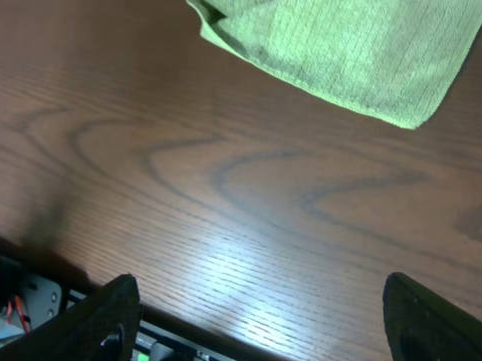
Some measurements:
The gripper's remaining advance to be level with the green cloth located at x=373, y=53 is 24.9 centimetres.
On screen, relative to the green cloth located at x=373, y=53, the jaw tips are lower.
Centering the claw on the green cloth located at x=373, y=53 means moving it 10.5 centimetres right and 5.2 centimetres up.
